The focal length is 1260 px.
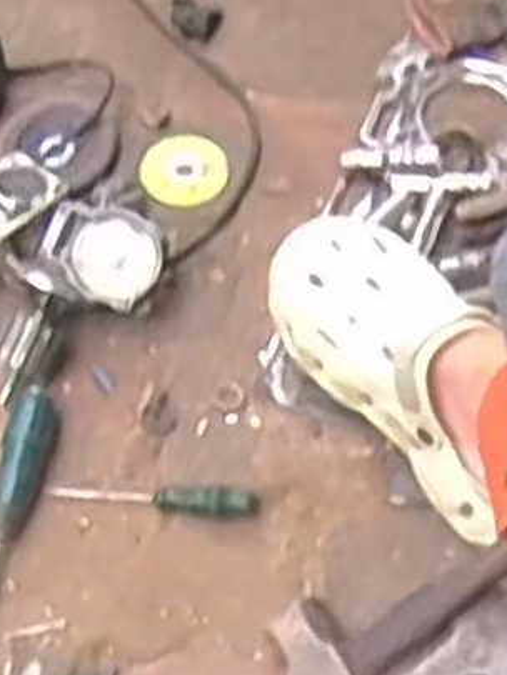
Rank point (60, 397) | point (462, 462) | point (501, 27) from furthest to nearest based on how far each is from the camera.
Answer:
1. point (501, 27)
2. point (60, 397)
3. point (462, 462)

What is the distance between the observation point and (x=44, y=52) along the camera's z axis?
3.329ft

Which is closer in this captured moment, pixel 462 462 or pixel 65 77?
pixel 462 462

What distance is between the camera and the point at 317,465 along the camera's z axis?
83.1 cm

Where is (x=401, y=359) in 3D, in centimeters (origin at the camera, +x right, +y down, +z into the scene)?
(8.8, 1.3, 75.3)

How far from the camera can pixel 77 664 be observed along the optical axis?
776 millimetres

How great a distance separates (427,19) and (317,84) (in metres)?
0.095

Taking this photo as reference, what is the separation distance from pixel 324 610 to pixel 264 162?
348 mm

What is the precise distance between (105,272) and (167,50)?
0.715 feet

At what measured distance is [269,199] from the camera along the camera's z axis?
0.926 meters

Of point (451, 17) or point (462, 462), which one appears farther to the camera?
point (451, 17)

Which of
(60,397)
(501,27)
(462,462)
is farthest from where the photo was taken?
(501,27)

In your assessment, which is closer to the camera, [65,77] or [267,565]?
[267,565]

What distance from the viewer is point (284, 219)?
920 millimetres

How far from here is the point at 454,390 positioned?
0.753 metres

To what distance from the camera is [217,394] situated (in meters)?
0.855

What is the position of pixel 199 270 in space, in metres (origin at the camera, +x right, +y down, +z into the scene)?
(-0.037, -0.046, 0.907)

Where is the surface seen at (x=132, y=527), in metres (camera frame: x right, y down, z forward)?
(-0.077, 0.122, 0.814)

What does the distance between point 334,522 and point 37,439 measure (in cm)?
19.6

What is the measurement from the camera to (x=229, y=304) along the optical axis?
89.4 cm

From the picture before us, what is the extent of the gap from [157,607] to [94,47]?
1.427 feet

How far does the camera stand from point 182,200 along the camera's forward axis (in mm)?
938

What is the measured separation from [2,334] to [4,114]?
0.208 m
